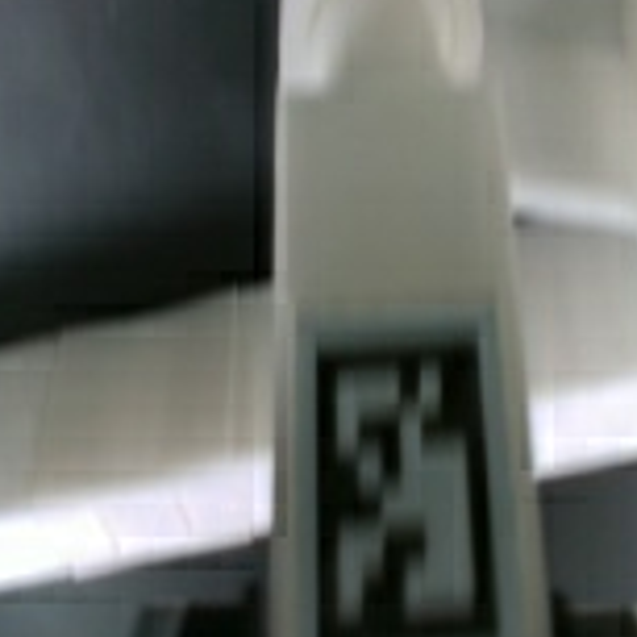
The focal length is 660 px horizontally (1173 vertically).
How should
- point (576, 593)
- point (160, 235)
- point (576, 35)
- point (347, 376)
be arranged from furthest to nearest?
point (576, 593) > point (160, 235) > point (576, 35) > point (347, 376)

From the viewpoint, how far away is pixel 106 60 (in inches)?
5.74

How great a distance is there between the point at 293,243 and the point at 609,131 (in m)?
0.084

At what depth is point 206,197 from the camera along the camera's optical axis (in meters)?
0.164

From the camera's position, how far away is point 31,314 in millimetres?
184

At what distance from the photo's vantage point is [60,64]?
0.146 metres

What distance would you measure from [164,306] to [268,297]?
29mm

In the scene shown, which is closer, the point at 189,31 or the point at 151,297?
the point at 189,31

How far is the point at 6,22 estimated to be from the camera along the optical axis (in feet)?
0.463

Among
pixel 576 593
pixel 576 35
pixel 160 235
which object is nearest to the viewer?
pixel 576 35

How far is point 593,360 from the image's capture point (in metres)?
0.150

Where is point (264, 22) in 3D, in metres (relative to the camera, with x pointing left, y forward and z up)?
(0.012, 0.141, 0.036)

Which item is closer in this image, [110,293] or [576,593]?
[110,293]

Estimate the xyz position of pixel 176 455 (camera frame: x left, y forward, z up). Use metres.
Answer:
(0.035, 0.166, -0.019)

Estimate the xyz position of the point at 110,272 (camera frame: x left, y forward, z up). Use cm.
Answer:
(5.4, 17.7, 0.7)

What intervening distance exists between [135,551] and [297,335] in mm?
119

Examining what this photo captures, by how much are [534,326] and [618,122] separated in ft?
0.119

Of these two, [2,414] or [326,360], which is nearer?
[326,360]

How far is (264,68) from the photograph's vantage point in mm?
146

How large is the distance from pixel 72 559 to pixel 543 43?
0.138 metres

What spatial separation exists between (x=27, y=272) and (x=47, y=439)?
0.025 m

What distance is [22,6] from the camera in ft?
0.458

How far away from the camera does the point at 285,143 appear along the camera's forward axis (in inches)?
3.14
